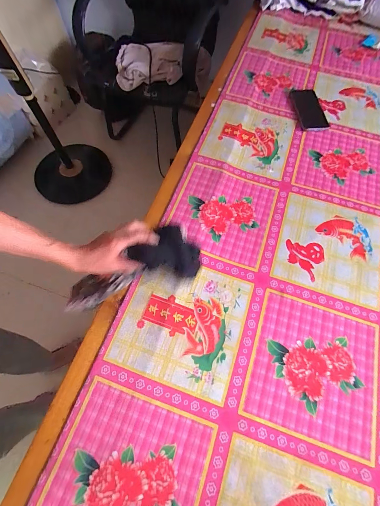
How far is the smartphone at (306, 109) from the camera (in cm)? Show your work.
Edges: (298, 89), (316, 130)
Physical size parallel to the image plane ≈ 13.3 cm
Size in pixels = √((316 - 298)² + (130 - 89)²) = 45 px
Focal length ≈ 250 px
Distance = focal length · physical size / size in pixels = 250 · 13.3 / 45 = 73.9 cm
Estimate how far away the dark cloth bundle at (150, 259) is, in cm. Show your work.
Edges: (70, 290), (200, 251)
Physical size parallel to the image plane ≈ 27.0 cm
Size in pixels = √((200 - 70)² + (290 - 251)²) = 136 px
Distance = focal length · physical size / size in pixels = 250 · 27.0 / 136 = 49.6 cm
